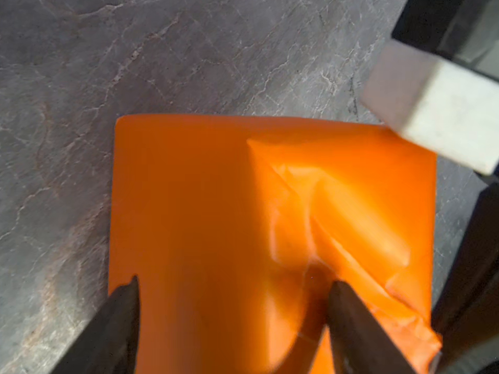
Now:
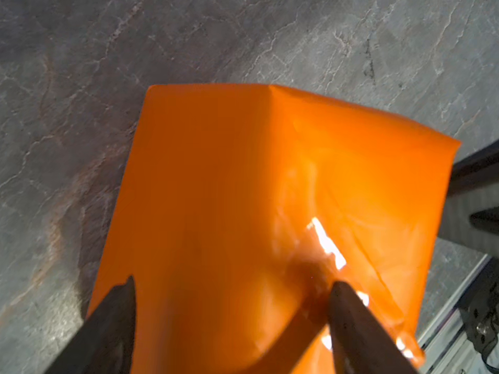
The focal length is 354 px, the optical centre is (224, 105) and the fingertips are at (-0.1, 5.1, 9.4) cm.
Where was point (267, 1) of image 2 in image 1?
[261, 43]
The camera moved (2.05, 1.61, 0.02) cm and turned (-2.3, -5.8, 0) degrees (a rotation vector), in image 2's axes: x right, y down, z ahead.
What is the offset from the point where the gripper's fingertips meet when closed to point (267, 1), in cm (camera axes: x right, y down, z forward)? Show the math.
In image 1: (261, 43)
Lens distortion: small
With the camera's turn undone = (261, 43) rotated by (2.3, 5.8, 0) degrees = (298, 27)
Disparity in x = 298 − 267 = 31 px
Pixels from centre = 298 − 224 = 74 px
Depth = (focal length × move right − pixels from centre × move ahead) / disparity = (354 × 2.05 − 74 × 0.02) / 31 = (725.7 − 1.48) / 31 = 724.22 / 31 = 23.4 cm
Right of the camera ≈ 2.8 cm
Down from the camera ≈ -6.4 cm
From the fingertips = (right, down, depth) − fingertips = (2.8, -6.4, 23.4) − (-0.1, 5.1, 9.4) = (2.9, -11.5, 14.0) cm
If I closed now, would that point be between the fingertips? no
